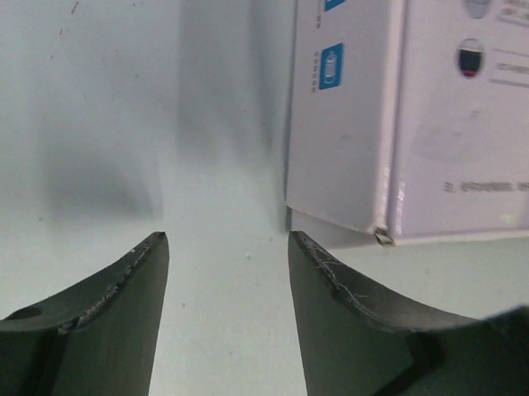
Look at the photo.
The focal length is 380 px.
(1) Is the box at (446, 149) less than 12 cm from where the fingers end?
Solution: yes
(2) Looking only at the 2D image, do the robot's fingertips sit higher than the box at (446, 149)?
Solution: no
